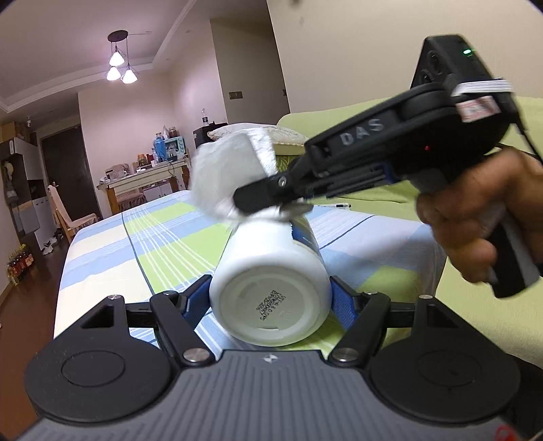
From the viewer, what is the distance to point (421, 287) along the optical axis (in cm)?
18.8

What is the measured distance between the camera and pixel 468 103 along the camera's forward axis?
0.08 m

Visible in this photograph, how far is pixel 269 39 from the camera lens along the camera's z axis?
8.731 feet

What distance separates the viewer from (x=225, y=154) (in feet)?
0.53

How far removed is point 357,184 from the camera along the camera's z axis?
13.2 centimetres

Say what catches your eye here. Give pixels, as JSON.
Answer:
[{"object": "white container", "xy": [271, 277]}]

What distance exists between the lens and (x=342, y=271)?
232mm

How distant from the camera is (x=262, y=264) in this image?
125 mm

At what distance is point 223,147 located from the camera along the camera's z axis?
6.40 inches
